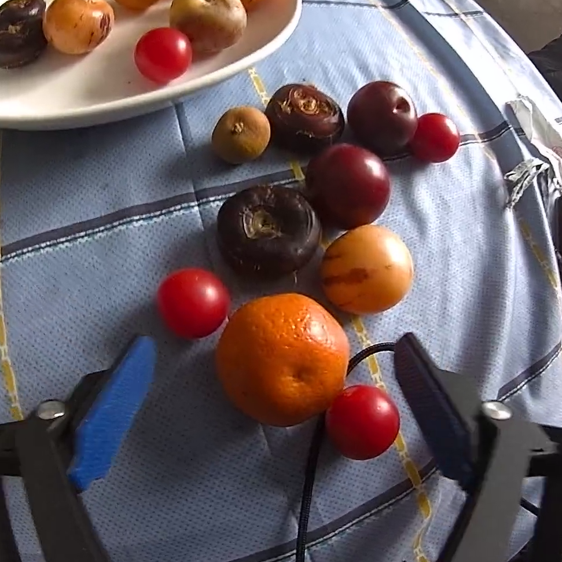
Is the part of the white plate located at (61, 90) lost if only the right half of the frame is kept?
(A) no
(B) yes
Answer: B
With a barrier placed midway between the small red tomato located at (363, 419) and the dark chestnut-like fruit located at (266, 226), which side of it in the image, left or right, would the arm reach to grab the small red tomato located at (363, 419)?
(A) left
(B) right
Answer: B
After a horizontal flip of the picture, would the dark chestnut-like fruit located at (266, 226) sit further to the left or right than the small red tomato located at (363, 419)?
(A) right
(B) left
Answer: A
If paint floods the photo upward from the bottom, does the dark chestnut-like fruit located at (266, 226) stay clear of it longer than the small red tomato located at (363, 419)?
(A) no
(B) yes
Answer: B
